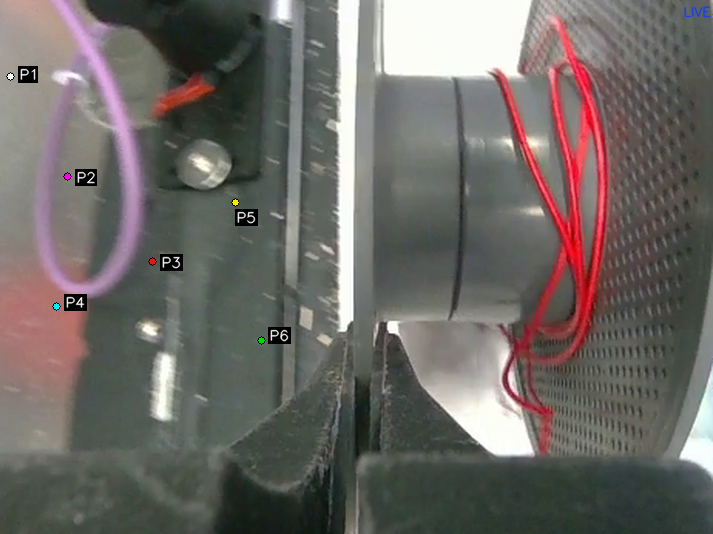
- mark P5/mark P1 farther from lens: mark P1
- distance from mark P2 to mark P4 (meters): 0.088
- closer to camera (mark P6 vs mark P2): mark P6
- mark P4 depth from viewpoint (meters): 0.373
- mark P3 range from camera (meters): 0.361
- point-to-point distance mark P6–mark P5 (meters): 0.084
